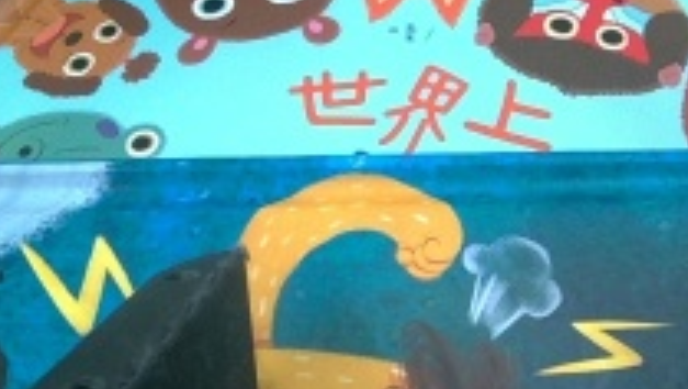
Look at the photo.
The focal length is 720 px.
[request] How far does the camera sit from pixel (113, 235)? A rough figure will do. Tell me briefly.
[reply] Estimated at 12 cm.
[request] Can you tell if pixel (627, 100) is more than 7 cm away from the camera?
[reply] yes
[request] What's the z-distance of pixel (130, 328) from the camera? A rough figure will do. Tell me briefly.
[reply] The camera is 7 cm from pixel (130, 328).
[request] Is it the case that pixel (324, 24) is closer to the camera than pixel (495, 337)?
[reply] no
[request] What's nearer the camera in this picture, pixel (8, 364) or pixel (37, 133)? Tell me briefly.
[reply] Pixel (8, 364), I think.
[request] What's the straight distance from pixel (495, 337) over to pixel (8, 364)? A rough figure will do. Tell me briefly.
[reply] About 7 cm apart.
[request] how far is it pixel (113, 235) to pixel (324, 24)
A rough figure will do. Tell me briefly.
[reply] About 6 cm, straight-line.
